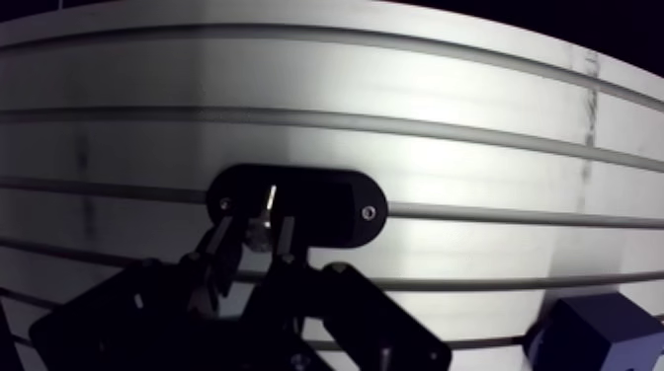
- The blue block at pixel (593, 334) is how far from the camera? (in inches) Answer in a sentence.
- The distance from the camera to the blue block at pixel (593, 334) is 7.8 in.
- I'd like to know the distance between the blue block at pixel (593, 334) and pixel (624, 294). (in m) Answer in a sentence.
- The distance of the blue block at pixel (593, 334) from pixel (624, 294) is about 0.098 m.
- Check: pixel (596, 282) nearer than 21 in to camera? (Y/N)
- Y
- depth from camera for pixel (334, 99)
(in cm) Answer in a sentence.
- The range from the camera to pixel (334, 99) is 20.9 cm.
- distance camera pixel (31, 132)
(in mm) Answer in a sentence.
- The camera sees pixel (31, 132) at a depth of 205 mm.
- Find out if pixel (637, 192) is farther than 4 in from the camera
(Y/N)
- Y
